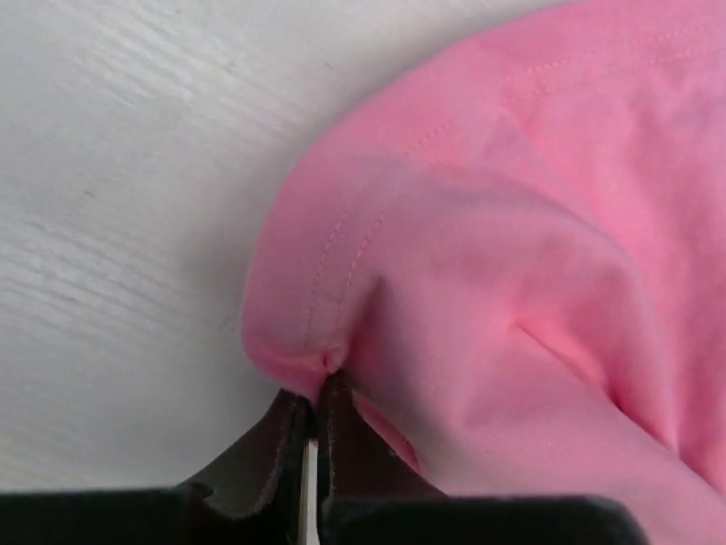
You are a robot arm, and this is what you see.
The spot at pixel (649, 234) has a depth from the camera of 16.1 centimetres.
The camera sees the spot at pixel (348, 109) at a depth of 14.0 centimetres.
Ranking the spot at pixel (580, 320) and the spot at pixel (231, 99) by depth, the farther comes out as the spot at pixel (580, 320).
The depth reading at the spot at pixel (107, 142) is 12.8 centimetres.
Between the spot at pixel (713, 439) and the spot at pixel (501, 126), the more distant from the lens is the spot at pixel (713, 439).
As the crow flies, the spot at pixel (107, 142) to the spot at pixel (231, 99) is 3.2 centimetres.
